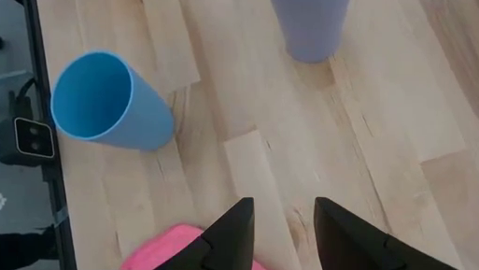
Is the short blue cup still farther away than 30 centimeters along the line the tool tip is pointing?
No.
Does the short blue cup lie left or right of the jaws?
Left.
